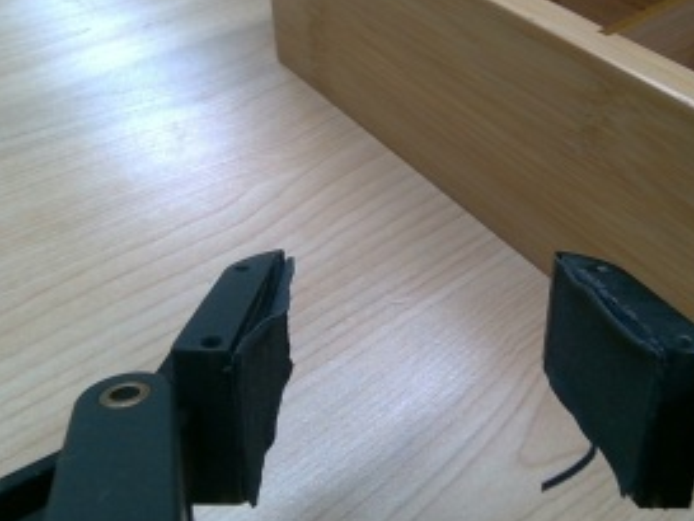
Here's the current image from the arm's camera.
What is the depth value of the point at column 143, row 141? ~0.226 m
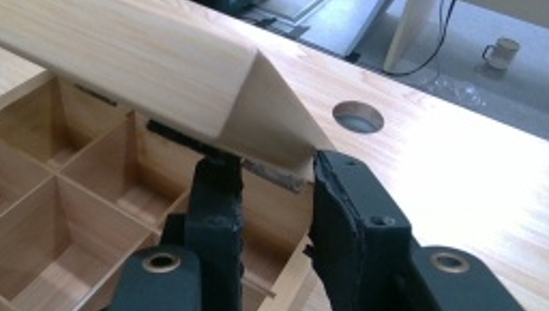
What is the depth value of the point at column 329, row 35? ~1.920 m
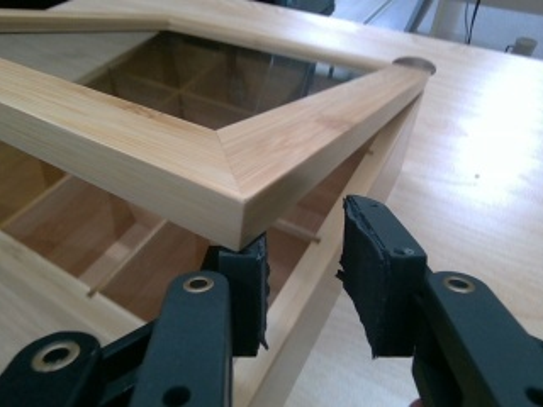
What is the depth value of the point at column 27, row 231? ~0.195 m
